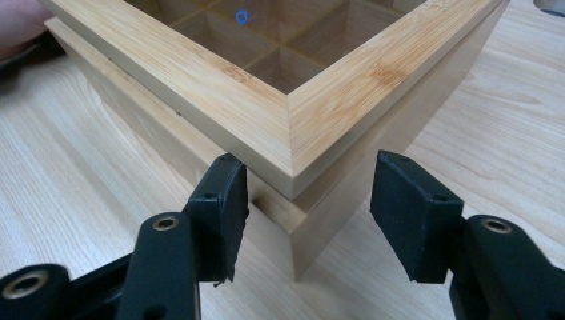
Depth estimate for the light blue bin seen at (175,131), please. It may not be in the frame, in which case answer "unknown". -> unknown
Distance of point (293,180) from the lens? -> 0.074 metres.
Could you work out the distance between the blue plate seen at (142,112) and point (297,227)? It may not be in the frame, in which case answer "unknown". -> unknown
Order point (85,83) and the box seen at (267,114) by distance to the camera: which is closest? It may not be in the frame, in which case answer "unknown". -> The box seen at (267,114).
